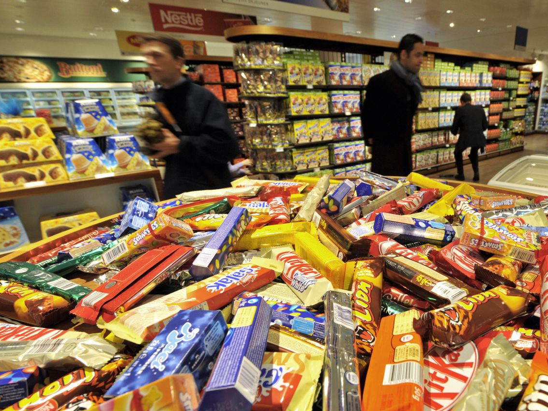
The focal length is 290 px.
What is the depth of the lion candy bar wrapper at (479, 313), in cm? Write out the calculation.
Edge pixels: (420, 336), (531, 295)
True size ≈ 23.5 cm
Size in pixels = √((531 − 420)² + (336 − 295)²) = 118 px
Distance = focal length × true size / size in pixels = 290 × 23.5 / 118 = 57.8 cm
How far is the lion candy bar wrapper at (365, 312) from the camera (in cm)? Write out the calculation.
Edge pixels: (368, 259), (363, 354)
True size ≈ 22.5 cm
Size in pixels = √((368 − 363)² + (354 − 259)²) = 95 px
Distance = focal length × true size / size in pixels = 290 × 22.5 / 95 = 68.7 cm
